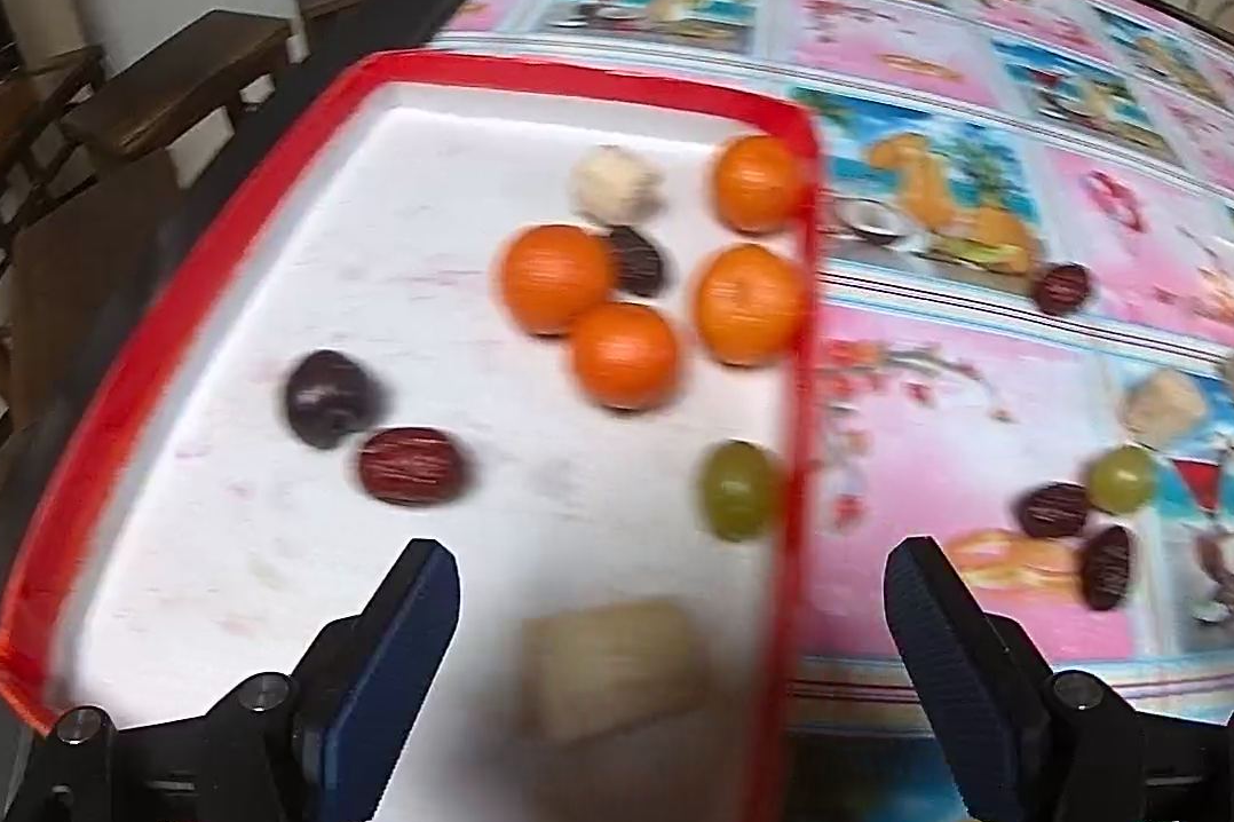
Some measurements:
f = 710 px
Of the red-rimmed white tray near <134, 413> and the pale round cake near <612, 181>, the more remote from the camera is the pale round cake.
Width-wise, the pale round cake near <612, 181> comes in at 3.3 cm.
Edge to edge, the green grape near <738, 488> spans 2.2 cm.
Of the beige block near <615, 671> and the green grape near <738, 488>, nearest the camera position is the beige block.
